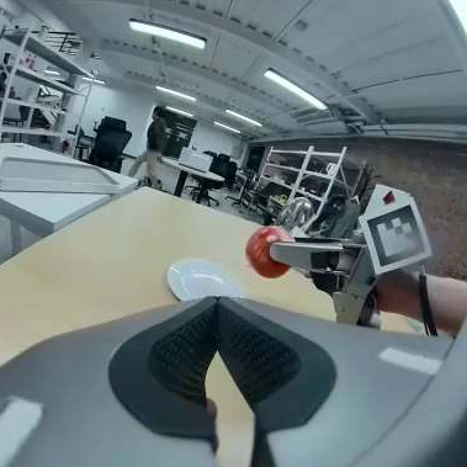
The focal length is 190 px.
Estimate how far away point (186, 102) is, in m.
5.004
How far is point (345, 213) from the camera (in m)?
2.447
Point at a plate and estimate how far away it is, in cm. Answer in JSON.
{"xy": [201, 279], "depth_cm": 34.4}
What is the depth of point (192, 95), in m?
4.798
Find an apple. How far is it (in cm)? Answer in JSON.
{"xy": [266, 251], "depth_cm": 25.3}
